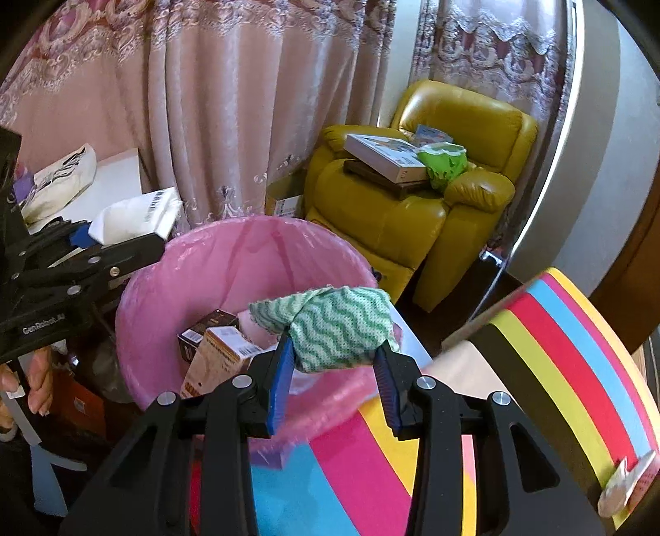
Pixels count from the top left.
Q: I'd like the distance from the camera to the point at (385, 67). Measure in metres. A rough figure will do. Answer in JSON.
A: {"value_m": 1.08}
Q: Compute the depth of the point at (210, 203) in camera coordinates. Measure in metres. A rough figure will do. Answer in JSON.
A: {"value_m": 1.00}
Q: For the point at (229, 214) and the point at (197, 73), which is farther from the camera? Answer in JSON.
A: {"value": "point at (229, 214)"}
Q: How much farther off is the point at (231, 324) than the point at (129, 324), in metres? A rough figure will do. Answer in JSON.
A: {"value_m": 0.15}
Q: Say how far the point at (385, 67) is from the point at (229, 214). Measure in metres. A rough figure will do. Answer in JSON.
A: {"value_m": 1.18}
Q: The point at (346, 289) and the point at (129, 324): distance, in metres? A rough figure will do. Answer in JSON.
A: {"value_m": 0.19}
